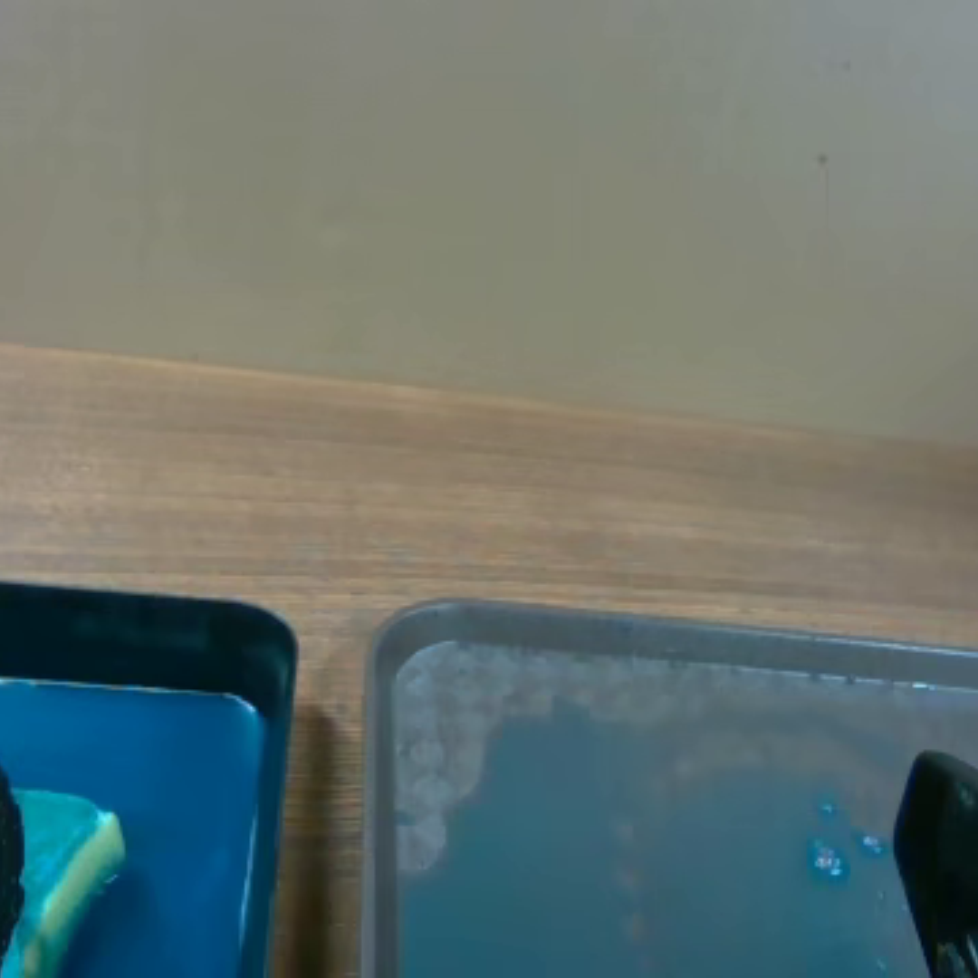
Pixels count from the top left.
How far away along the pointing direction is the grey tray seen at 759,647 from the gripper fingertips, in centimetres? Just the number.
26.6
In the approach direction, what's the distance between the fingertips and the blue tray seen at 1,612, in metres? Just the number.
0.185
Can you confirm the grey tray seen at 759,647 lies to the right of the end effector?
yes
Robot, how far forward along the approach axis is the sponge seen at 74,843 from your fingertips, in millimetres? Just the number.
101
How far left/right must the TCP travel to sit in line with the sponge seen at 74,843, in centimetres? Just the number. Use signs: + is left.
10.4
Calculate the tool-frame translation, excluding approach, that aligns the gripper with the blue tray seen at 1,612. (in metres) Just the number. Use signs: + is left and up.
0.160, -0.100
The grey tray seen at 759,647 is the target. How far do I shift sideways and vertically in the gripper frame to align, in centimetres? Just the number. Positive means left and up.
-13.9, -17.4
